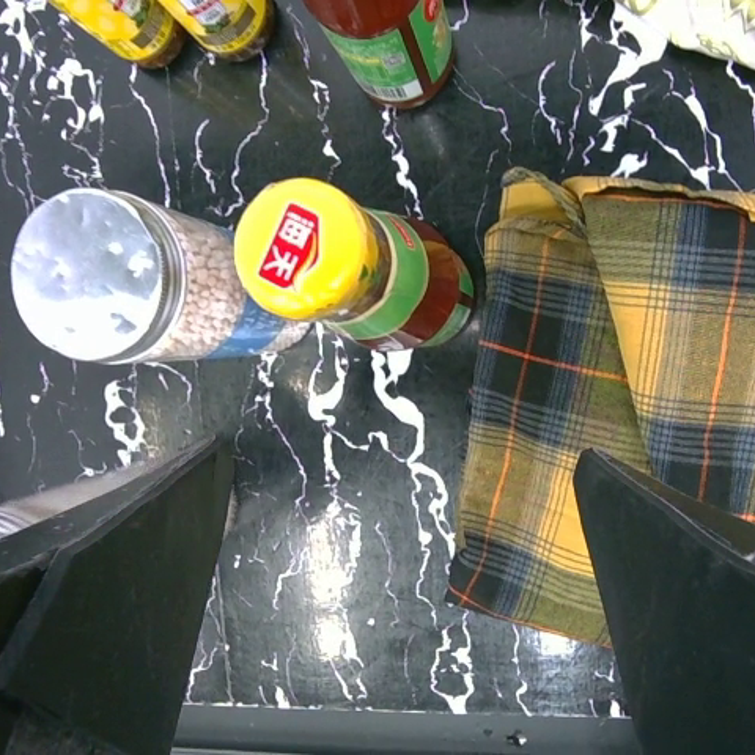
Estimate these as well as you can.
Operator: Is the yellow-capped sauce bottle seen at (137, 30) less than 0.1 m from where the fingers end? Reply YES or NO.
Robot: NO
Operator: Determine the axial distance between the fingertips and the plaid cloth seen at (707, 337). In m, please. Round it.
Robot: 0.10 m
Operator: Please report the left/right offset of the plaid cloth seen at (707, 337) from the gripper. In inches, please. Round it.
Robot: 5 in to the right
